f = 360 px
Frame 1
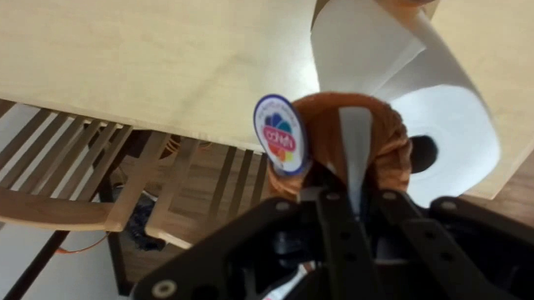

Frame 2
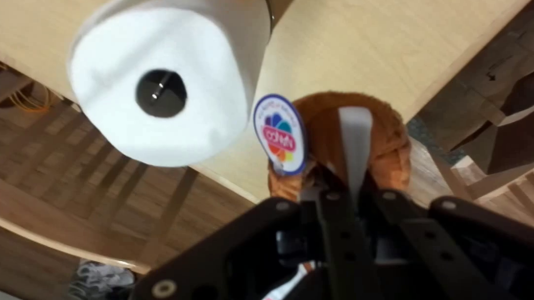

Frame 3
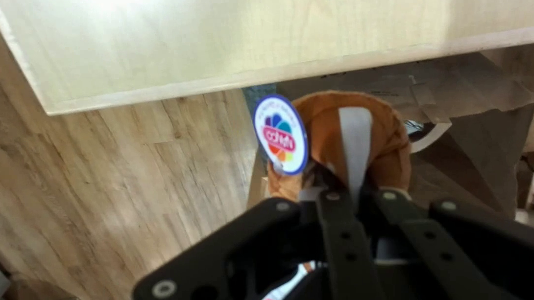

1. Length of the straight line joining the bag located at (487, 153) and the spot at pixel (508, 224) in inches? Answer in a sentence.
The direct distance between the bag located at (487, 153) and the spot at pixel (508, 224) works out to 18.1 inches.
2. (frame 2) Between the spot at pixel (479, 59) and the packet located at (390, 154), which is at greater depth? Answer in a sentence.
In terms of distance to the camera, between the spot at pixel (479, 59) and the packet located at (390, 154) the larger belongs to the spot at pixel (479, 59).
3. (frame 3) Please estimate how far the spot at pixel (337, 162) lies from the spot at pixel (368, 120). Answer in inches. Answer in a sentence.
Measured point to point, the spot at pixel (337, 162) and the spot at pixel (368, 120) are 0.9 inches apart.
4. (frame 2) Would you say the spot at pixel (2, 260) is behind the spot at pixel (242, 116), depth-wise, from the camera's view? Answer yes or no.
yes
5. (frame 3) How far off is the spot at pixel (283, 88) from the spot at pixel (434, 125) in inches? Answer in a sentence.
Taking depth into account, the spot at pixel (434, 125) and the spot at pixel (283, 88) are 9.4 inches apart.
